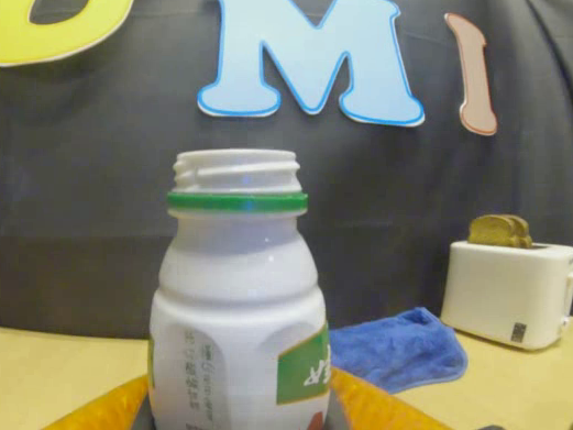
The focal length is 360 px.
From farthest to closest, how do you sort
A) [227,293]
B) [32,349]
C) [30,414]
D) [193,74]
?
[193,74] > [32,349] > [30,414] > [227,293]

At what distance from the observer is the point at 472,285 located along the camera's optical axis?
1.751 ft

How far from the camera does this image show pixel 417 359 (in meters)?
0.391

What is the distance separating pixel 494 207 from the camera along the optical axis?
64.5 cm

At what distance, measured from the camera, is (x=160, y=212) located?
0.490 meters

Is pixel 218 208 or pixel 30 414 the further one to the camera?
pixel 30 414

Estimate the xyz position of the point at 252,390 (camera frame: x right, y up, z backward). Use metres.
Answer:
(-0.007, -0.051, -0.080)

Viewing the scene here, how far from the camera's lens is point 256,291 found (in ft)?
0.272

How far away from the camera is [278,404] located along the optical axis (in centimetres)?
8.3

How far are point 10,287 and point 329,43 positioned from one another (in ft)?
2.363

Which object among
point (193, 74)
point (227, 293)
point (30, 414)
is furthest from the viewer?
point (193, 74)

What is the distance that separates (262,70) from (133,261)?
395 millimetres

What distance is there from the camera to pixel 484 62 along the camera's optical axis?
648 mm

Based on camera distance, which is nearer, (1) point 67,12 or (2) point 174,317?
(2) point 174,317

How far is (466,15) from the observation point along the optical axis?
25.22 inches

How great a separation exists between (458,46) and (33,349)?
3.335ft

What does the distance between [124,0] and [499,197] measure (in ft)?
2.746

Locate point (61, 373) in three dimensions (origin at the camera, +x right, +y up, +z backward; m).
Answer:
(-0.271, -0.228, -0.331)

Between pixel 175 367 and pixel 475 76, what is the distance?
0.813m

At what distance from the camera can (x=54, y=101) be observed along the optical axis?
0.443 metres

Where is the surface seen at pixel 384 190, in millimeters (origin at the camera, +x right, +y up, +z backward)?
(166, 46, -577)

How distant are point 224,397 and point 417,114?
2.070ft

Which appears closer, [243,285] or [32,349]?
[243,285]
